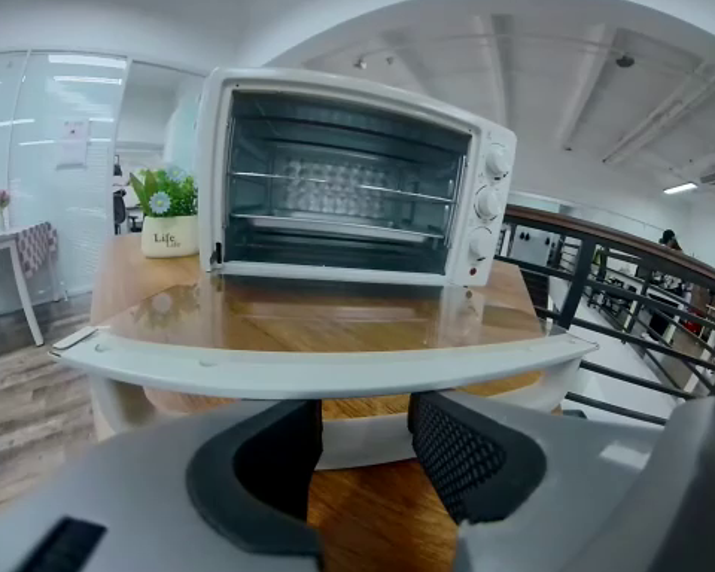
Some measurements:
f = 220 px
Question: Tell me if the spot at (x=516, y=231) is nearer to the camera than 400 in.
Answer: yes

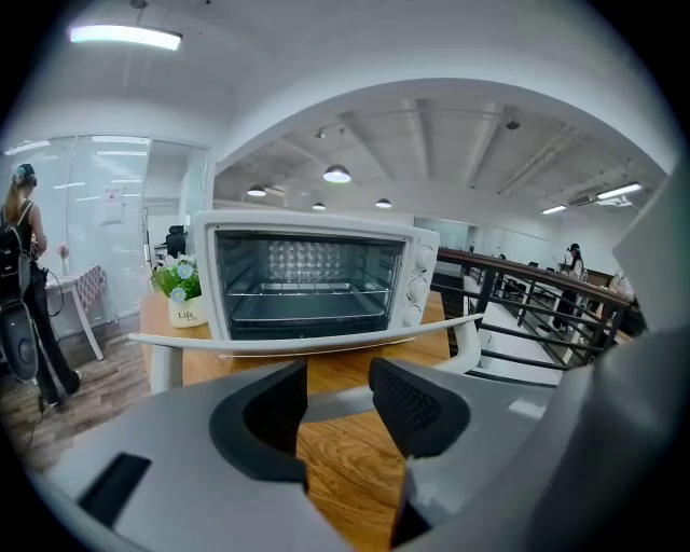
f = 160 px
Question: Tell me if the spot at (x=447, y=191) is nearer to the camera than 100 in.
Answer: no

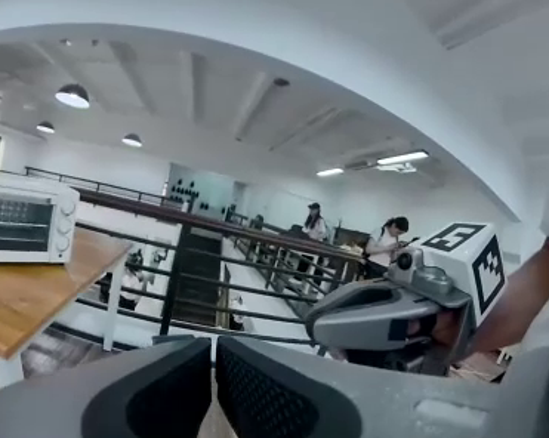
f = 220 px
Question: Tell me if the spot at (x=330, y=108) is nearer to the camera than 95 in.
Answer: no

